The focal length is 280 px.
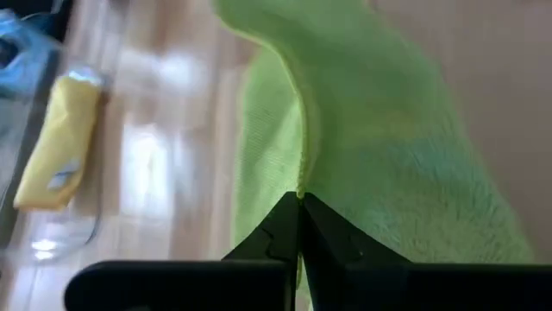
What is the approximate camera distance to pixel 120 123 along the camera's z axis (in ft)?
0.951

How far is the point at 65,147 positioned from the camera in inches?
11.09

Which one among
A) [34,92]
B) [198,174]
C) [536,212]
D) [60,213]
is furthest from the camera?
[34,92]

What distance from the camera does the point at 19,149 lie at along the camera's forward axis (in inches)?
15.49

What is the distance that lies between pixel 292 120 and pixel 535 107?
0.390 feet

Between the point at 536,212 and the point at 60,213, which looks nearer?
the point at 536,212

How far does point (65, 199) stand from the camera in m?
0.288

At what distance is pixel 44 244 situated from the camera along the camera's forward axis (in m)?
0.312

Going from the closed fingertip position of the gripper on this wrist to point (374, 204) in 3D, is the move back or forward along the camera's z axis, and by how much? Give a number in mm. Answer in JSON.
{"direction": "forward", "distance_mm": 32}

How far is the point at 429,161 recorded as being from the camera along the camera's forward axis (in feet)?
0.447

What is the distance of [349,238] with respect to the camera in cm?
6.9

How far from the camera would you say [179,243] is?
210mm

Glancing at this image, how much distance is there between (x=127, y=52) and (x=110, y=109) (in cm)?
7.2

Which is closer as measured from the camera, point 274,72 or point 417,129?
point 417,129

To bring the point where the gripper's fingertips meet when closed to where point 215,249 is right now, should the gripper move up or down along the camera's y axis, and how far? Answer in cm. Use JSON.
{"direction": "down", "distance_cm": 4.3}

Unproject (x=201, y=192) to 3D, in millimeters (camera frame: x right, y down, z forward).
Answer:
(-58, 25, 212)

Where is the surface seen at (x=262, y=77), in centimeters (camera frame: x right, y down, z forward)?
(-1.1, -5.7, 19.6)

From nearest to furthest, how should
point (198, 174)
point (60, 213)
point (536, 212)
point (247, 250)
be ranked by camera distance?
point (247, 250) < point (536, 212) < point (198, 174) < point (60, 213)

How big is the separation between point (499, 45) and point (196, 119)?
0.676ft

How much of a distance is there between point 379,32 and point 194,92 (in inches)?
6.09

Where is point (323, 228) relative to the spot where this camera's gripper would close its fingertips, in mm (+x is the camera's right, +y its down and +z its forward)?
(2, 0, -34)

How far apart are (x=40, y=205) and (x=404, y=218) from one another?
1.101 feet

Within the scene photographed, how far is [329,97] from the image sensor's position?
0.166 meters

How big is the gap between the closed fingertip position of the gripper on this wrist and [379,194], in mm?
52

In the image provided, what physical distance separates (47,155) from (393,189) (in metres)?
0.322

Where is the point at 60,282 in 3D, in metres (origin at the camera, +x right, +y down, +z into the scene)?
(-0.217, 0.123, 0.276)

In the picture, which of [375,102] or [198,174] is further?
[198,174]
